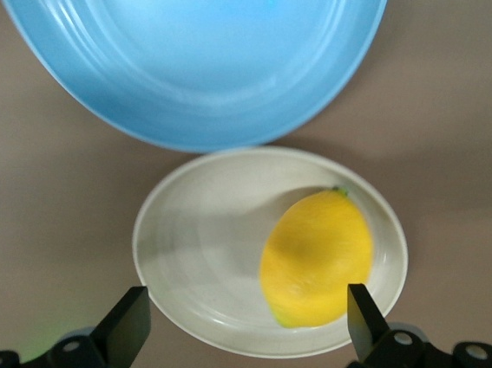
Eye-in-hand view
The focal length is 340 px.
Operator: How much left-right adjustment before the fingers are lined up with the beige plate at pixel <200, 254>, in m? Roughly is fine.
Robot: For the beige plate at pixel <200, 254>: 0.04m to the left.
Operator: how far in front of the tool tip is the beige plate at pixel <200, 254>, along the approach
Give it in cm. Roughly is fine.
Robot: I'd say 9cm.
